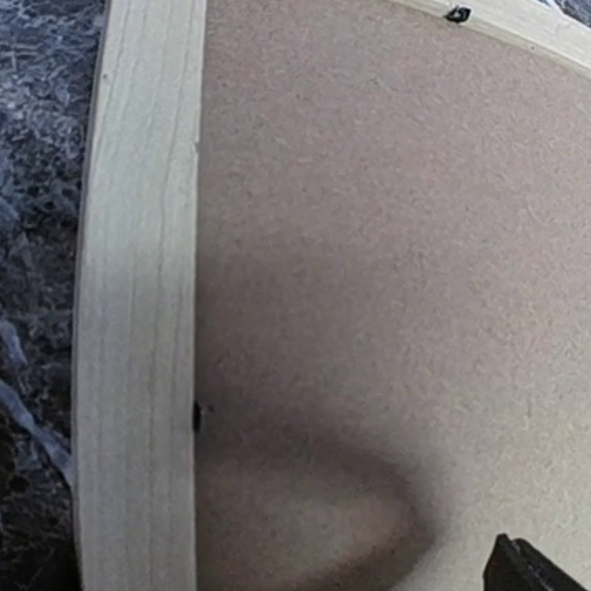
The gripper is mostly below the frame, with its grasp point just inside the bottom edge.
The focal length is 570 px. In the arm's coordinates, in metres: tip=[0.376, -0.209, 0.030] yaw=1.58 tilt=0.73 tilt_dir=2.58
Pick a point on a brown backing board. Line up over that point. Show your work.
Brown backing board: at (505, 302)
Going straight down, the gripper lands at: (261, 565)
Error right in the picture ≈ 0.067 m
Error up in the picture ≈ 0.054 m
Picture right, in the arm's axes = (cos(yaw), sin(yaw)) = (cos(1.58), sin(1.58)) = (-0.009, 1.000)
Picture up, in the arm's axes = (-sin(yaw), cos(yaw)) = (-1.000, -0.009)
Move = error right · picture right + error up · picture up = 0.067 · (-0.009, 1.000) + 0.054 · (-1.000, -0.009) = (-0.055, 0.067) m
Goal = tip + move = (0.376, -0.209) + (-0.055, 0.067) = (0.321, -0.142) m
Length of the move = √((-0.055)² + 0.067²) = 0.087 m
Lined up before the move (within 0.02 m)? 0.087 ≥ 0.02, so no
